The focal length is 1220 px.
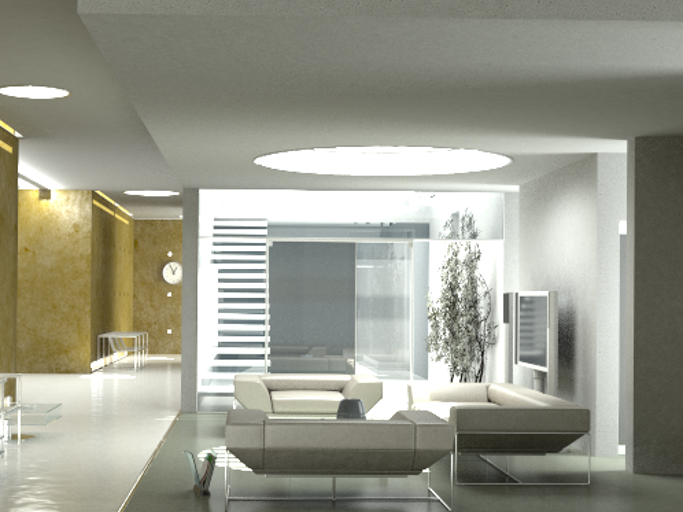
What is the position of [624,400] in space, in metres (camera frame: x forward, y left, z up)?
(11.09, -2.55, -1.30)

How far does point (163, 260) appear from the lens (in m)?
29.6

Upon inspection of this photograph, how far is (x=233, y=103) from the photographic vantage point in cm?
828

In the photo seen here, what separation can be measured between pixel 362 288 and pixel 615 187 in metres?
4.45

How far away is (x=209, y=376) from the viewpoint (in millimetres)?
14591

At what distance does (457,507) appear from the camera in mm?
8106

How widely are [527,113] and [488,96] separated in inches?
31.0

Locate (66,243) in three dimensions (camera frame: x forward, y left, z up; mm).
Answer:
(21569, 4923, 221)

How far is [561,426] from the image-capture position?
9150mm

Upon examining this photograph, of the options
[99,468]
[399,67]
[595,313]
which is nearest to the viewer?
[399,67]

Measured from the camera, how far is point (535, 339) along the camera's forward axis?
12.2 m

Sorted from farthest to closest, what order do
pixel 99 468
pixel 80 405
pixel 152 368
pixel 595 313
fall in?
pixel 152 368
pixel 80 405
pixel 595 313
pixel 99 468

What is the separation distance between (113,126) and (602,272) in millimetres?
5834

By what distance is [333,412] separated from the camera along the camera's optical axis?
1193 cm

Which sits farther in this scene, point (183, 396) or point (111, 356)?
point (111, 356)

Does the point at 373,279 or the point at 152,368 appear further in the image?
the point at 152,368

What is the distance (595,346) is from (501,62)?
4.70 m

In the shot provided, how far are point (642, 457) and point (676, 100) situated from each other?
3139mm

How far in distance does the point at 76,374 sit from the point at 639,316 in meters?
13.7

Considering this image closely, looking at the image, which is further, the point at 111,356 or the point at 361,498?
the point at 111,356

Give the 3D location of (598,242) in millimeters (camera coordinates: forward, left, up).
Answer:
(10952, -2281, 119)

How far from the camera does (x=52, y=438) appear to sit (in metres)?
11.6

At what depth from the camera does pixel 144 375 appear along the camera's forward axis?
70.0 ft
